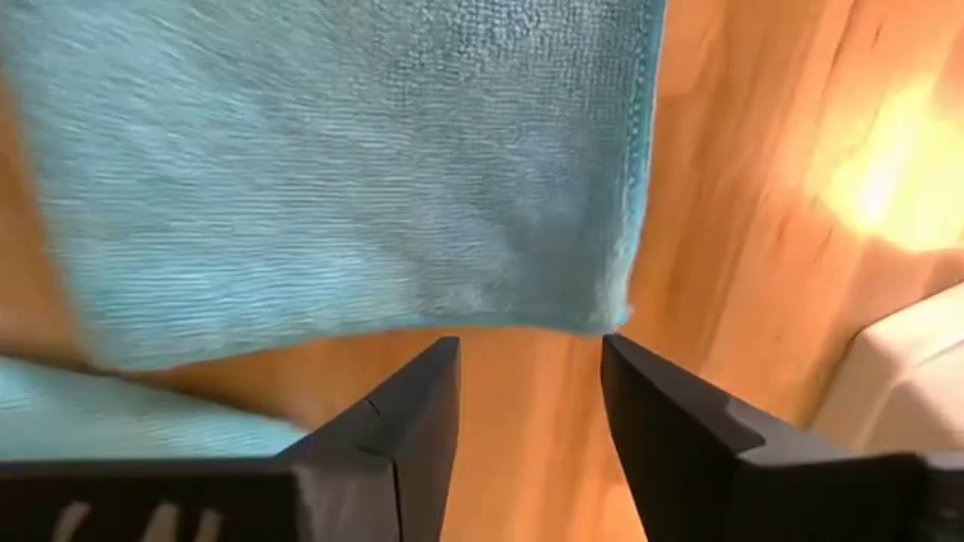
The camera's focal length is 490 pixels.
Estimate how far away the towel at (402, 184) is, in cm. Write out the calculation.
Real size ≈ 15.6 cm
Endpoints: (39, 184), (646, 184)
Size in pixels = 646 - 39 = 607 px
Depth = focal length × real size / size in pixels = 490 × 15.6 / 607 = 12.6 cm
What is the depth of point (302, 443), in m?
0.063
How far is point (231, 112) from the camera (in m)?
0.119
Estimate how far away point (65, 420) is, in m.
0.133
